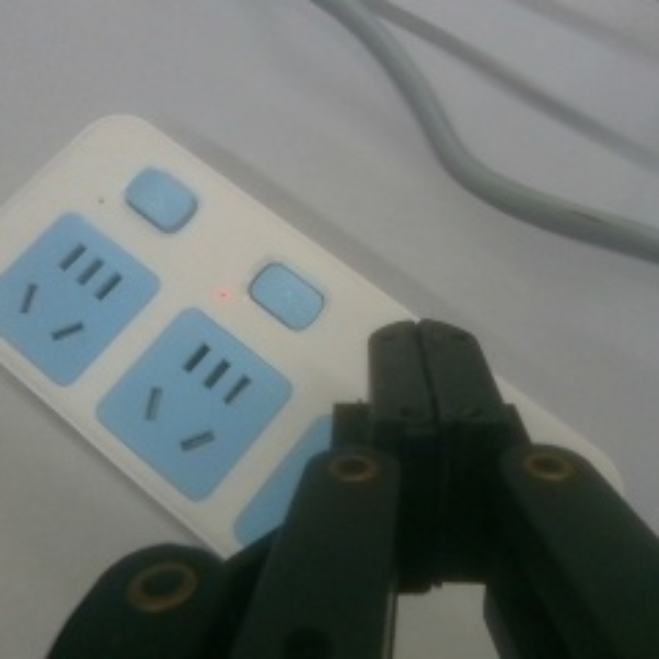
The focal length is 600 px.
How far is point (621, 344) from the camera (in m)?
0.174
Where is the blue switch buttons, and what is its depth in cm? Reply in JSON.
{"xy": [286, 295], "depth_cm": 14.6}
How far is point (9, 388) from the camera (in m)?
0.168
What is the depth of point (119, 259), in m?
0.148
